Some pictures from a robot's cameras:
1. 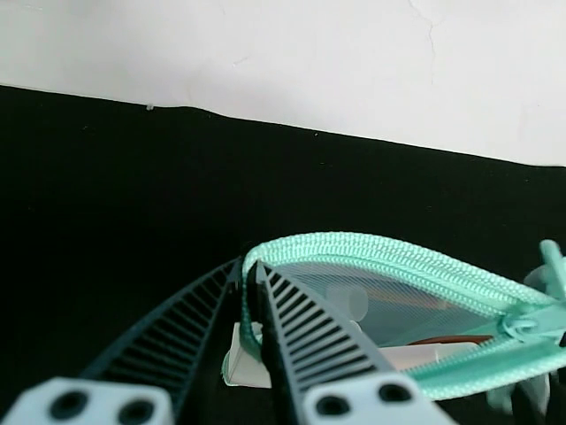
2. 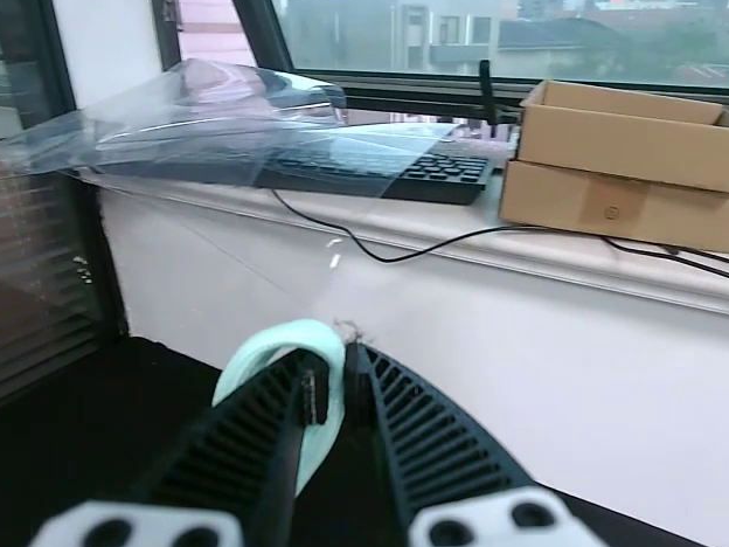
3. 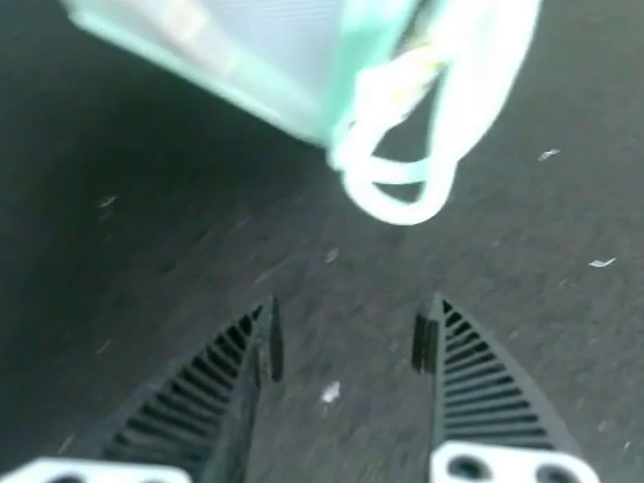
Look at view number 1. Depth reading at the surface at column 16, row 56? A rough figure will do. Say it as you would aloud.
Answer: Two hundred thirty-eight millimetres.
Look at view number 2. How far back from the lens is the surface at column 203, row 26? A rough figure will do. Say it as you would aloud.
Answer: Seven hundred eighty-eight millimetres.
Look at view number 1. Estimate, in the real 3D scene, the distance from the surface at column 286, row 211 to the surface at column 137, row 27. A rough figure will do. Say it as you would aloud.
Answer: One hundred forty-seven millimetres.
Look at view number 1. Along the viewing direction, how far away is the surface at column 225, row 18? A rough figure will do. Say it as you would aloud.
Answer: Two hundred fifty-seven millimetres.
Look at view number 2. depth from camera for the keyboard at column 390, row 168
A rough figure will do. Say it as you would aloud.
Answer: Four hundred seventy-nine millimetres.
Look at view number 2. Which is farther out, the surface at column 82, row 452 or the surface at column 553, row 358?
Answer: The surface at column 82, row 452.
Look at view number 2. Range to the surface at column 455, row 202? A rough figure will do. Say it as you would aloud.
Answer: Four hundred fifty-seven millimetres.
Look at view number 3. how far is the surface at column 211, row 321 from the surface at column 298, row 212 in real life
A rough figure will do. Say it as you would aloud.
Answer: Sixty millimetres.
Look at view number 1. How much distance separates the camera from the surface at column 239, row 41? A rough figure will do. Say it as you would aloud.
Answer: Two hundred fifty-nine millimetres.
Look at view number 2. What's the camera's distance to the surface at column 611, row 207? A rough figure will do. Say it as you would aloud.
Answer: Three hundred seventy-seven millimetres.
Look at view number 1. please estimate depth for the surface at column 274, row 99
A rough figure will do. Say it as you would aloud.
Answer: Two hundred sixty-two millimetres.
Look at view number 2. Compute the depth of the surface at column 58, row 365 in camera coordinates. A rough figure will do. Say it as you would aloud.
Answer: Seven hundred twenty-seven millimetres.
